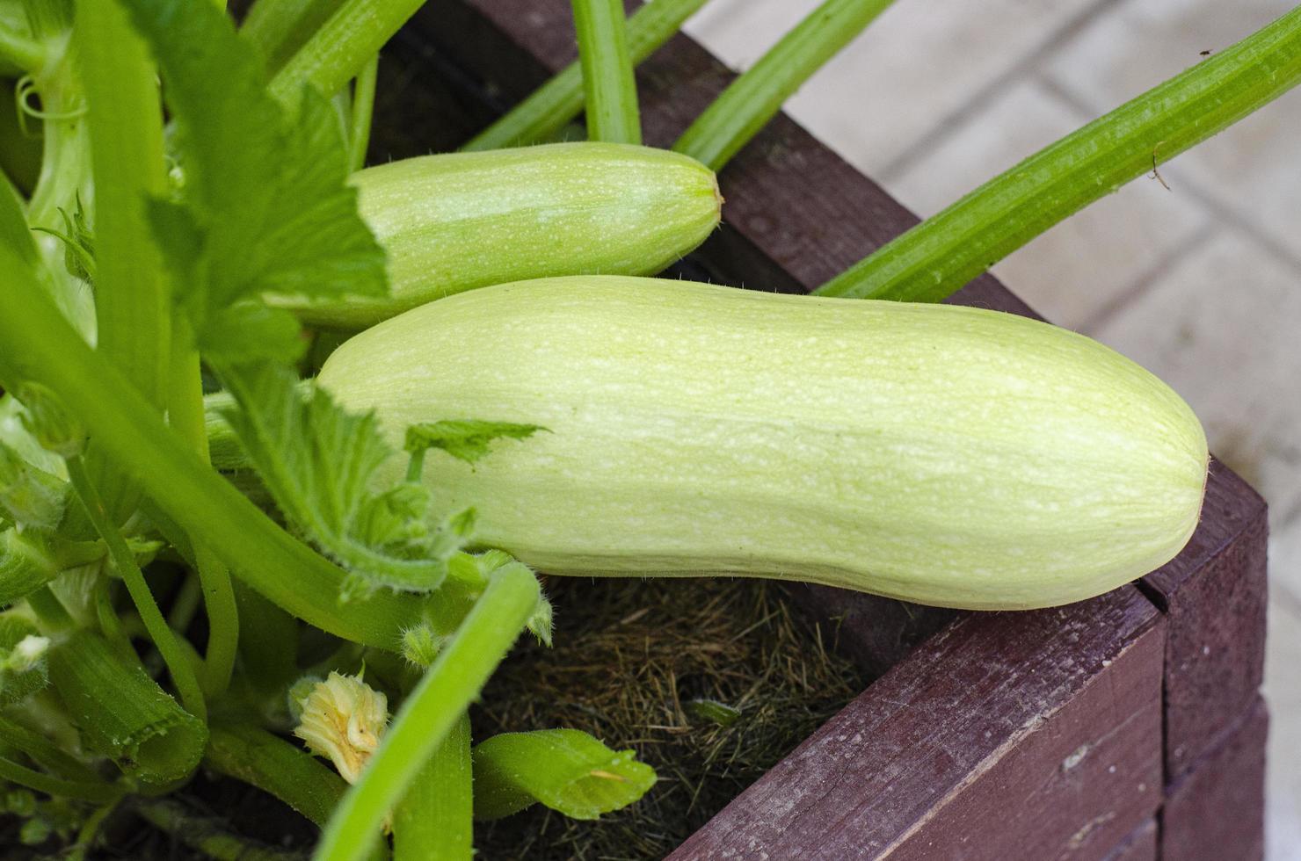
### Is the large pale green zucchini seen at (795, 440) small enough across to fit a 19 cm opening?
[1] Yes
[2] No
1

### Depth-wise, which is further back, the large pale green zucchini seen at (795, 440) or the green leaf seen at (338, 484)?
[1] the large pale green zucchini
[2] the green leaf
1

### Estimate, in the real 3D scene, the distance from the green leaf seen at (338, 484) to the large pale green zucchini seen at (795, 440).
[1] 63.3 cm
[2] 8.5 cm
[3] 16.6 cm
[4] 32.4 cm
3

